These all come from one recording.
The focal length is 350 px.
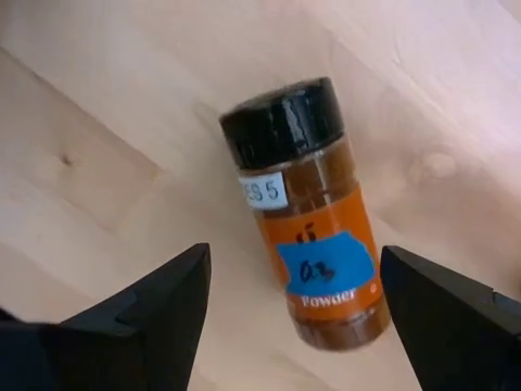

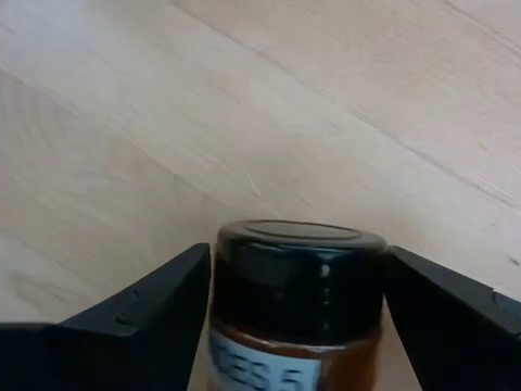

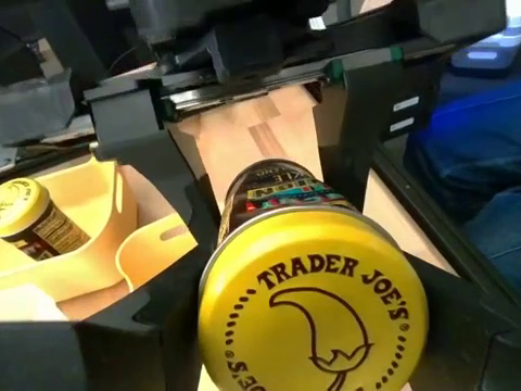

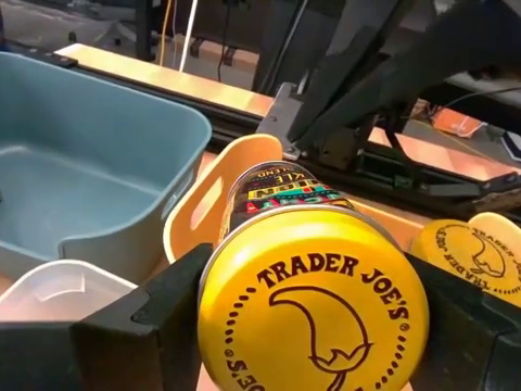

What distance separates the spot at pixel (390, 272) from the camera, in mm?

68 mm, roughly.

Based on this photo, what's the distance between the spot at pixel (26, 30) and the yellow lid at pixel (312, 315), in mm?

The distance is about 3344 mm.

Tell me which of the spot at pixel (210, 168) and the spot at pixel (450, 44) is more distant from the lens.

The spot at pixel (210, 168) is the farther one.

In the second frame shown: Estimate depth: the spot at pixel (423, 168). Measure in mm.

Approximately 123 mm.

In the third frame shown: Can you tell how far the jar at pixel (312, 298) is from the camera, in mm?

The depth is 68 mm.

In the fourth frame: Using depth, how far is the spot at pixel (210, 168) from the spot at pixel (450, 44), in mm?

They're about 141 mm apart.

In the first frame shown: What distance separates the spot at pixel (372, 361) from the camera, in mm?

That's 199 mm.

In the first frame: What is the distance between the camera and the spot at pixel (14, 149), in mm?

Roughly 182 mm from the viewpoint.

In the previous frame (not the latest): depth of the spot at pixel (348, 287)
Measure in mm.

The depth is 68 mm.

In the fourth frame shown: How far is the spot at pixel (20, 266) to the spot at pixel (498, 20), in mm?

approx 236 mm

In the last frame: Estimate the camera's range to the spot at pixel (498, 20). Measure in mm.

I'd say 100 mm.

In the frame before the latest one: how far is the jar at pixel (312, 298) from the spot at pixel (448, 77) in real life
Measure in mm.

864 mm

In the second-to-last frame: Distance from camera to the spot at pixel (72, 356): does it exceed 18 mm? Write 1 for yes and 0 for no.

1

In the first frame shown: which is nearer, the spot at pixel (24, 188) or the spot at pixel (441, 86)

Should be the spot at pixel (441, 86).

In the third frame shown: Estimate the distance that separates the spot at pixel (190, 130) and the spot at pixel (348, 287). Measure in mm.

420 mm

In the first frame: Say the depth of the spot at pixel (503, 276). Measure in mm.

That's 177 mm.

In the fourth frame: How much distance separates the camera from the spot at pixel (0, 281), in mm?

213 mm from the camera.

